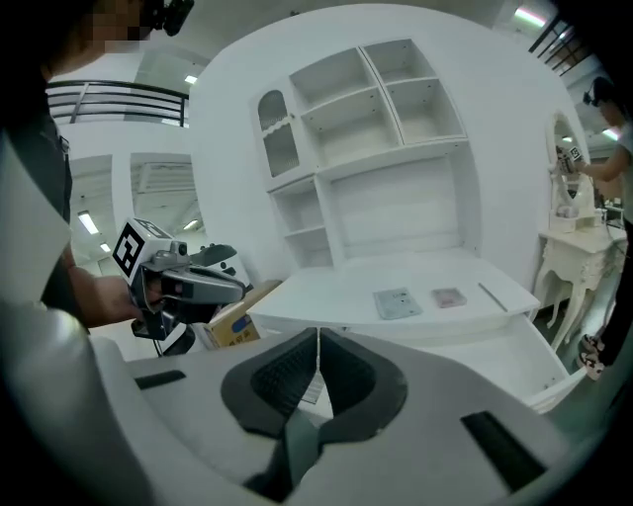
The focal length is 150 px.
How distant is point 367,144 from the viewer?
72.3 centimetres

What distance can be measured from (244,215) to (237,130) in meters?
0.81

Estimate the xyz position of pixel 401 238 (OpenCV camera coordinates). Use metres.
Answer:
(0.490, -0.090, 0.808)

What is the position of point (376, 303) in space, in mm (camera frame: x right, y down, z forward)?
(185, 157, 438)

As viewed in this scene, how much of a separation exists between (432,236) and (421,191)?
0.866ft

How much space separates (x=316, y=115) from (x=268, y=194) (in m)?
0.50

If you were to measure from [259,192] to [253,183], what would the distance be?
0.342 feet

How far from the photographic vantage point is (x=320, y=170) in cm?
65.0

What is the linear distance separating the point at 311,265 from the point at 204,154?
1782 mm

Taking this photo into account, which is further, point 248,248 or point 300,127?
point 248,248

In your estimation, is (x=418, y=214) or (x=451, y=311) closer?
(x=451, y=311)

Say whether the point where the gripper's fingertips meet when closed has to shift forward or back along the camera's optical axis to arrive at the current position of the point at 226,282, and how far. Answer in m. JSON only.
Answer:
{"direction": "forward", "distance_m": 0.069}

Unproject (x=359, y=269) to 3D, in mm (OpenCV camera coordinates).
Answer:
(214, 79, 742)

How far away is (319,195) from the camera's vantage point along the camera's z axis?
2.272 feet

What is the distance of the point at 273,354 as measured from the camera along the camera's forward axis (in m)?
0.07

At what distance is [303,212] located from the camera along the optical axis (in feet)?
3.29

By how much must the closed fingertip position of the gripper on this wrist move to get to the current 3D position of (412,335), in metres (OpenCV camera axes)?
(0.268, 0.171, 0.232)

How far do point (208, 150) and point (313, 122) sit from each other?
4.588 ft

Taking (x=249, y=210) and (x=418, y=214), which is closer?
(x=418, y=214)

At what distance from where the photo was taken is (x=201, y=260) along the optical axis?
2.976 ft

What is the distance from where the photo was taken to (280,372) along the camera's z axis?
62 millimetres

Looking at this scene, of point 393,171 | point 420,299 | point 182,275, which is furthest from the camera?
point 393,171

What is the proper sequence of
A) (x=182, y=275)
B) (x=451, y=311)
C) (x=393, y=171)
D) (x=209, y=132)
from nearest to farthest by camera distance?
(x=182, y=275) → (x=451, y=311) → (x=393, y=171) → (x=209, y=132)

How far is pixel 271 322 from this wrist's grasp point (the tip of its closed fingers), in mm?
507

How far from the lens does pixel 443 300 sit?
0.35 m

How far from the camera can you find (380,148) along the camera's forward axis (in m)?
0.70

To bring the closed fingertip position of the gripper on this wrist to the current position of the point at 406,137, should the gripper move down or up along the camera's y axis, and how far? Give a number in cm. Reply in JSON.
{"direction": "up", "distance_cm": 52.8}
